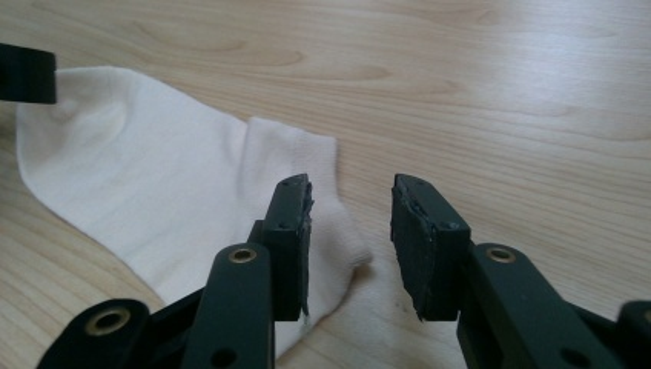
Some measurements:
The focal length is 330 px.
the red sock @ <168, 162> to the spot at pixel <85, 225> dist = Red sock not visible
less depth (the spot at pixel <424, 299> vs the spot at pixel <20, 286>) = The spot at pixel <424, 299>
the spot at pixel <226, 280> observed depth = 6 cm
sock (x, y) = <155, 185>
